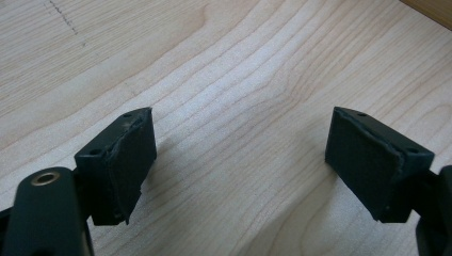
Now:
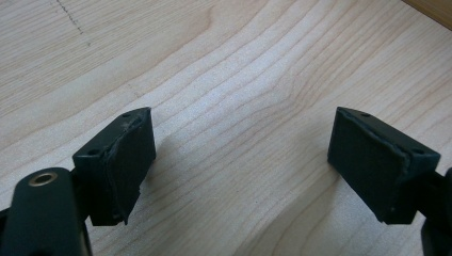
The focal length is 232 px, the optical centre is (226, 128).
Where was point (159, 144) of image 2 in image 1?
[158, 141]
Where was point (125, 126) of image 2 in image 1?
on the gripper
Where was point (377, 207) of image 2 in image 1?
on the gripper
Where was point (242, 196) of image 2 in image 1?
[241, 189]
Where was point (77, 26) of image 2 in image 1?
[71, 26]
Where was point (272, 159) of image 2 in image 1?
[269, 152]
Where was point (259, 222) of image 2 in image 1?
[259, 214]
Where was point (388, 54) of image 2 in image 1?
[379, 48]
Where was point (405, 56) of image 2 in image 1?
[396, 48]
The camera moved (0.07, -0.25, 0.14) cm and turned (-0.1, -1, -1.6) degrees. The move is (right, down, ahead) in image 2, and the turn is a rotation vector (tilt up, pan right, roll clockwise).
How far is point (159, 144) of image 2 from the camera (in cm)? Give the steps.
Same point in image 1: (158, 141)
Lens distortion: small
Corrected for the turn = (158, 141) rotated by (0.1, 1, 1.6) degrees = (162, 139)
Shift in y = 139 - 144 = -5 px, too small to triangulate
Estimated depth ≈ 10.4 cm
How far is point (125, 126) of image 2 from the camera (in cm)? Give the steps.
Same point in image 1: it moves with the camera, so can't triangulate
Estimated depth ≈ 7.6 cm
